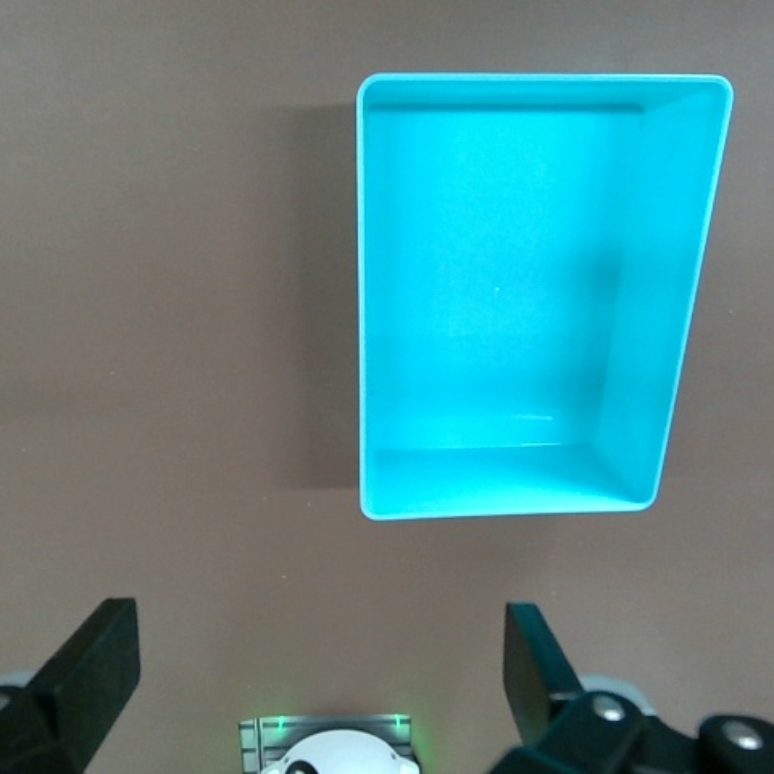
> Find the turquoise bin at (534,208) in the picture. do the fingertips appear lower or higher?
The fingertips are lower in the picture.
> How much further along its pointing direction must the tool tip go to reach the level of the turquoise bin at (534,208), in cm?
Still 37.2 cm.
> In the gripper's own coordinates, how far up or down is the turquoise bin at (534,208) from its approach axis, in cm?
The gripper should go 16.7 cm up.
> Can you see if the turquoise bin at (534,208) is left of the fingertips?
no
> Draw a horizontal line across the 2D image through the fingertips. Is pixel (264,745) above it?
No.
